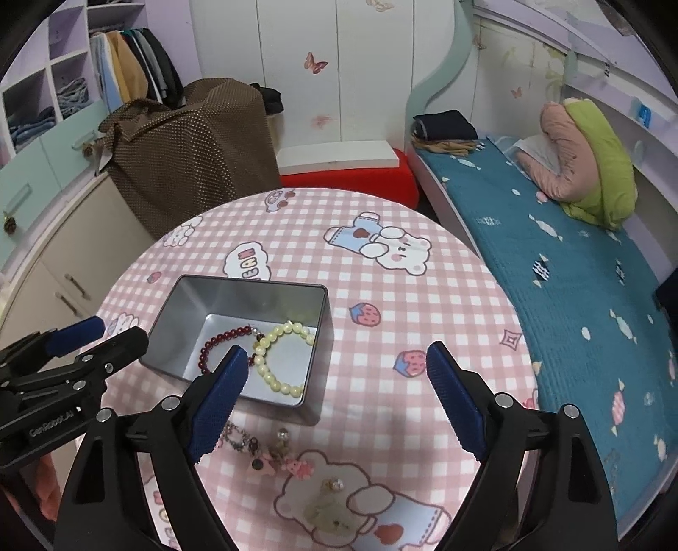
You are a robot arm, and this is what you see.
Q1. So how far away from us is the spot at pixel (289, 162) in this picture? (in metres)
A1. 1.238 m

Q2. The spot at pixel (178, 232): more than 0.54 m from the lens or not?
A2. no

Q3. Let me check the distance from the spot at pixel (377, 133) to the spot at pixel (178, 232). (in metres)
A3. 1.361 m

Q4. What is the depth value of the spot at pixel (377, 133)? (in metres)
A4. 1.357 m

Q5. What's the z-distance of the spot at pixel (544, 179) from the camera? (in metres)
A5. 0.887 m

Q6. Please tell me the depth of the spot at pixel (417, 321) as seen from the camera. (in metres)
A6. 0.249 m

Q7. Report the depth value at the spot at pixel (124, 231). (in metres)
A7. 0.763 m

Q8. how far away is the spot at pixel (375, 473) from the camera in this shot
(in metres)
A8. 0.161 m

